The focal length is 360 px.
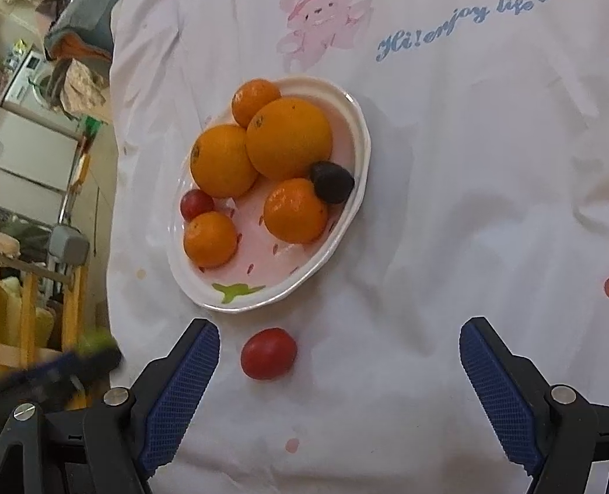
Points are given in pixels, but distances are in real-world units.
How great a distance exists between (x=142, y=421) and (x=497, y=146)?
0.686 ft

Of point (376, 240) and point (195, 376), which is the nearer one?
point (195, 376)

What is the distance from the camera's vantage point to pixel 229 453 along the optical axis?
22.4 centimetres

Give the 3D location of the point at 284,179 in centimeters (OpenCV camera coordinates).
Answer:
(-1.5, -4.8, 25.2)

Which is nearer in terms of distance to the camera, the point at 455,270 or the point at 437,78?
the point at 455,270

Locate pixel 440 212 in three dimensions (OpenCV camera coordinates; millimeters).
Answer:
(76, -19, 192)

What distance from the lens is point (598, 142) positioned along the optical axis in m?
0.14

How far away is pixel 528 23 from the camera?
0.18 m

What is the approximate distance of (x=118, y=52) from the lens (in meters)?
0.46

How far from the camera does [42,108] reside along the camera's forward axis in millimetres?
2034

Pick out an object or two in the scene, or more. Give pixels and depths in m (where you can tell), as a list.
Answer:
- plate [354,196]: 0.215 m
- wooden rail [27,324]
- white cloth [558,190]: 0.156 m
- red tomato [268,353]: 0.223 m

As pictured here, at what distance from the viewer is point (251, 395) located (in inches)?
9.34

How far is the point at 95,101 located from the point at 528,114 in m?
0.94

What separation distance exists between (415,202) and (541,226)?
7.6cm

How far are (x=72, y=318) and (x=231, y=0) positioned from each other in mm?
1401

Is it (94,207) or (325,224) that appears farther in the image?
(94,207)

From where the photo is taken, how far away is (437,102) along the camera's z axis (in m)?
0.21

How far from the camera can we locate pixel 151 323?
31.4cm
